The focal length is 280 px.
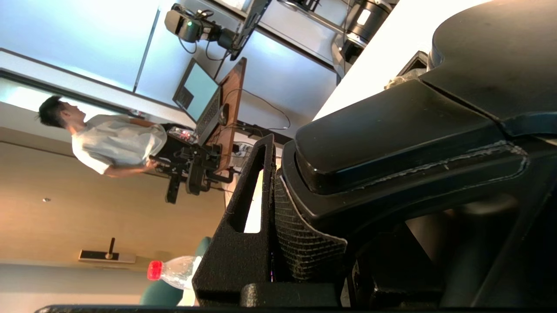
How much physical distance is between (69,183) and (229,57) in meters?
1.903

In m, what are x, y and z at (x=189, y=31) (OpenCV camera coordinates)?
(-0.305, -0.440, 0.951)

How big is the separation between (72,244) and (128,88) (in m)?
1.295

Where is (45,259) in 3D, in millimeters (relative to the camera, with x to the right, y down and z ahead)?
(-1596, 670, 1905)

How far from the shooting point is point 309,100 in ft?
6.571

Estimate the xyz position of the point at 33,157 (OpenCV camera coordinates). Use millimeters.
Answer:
(-2049, -32, 2324)

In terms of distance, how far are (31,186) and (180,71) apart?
1664mm

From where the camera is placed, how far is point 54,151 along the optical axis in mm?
2456

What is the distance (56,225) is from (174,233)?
0.873m

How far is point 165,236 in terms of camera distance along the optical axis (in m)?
2.500

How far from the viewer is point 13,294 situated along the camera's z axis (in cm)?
172.0

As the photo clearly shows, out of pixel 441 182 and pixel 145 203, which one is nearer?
pixel 441 182

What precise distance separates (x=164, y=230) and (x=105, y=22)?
178.6cm

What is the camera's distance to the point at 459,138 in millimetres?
63

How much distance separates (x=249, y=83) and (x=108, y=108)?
0.892 metres

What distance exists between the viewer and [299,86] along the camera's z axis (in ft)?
6.233

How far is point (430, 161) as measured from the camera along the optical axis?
2.54 inches

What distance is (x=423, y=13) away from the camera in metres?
0.408

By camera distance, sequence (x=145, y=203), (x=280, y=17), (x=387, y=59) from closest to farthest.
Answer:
(x=387, y=59)
(x=280, y=17)
(x=145, y=203)

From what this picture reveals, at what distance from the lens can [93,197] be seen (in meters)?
2.375

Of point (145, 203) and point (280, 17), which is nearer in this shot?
point (280, 17)

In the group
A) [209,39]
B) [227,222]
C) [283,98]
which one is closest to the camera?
[227,222]

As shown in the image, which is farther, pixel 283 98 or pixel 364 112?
pixel 283 98
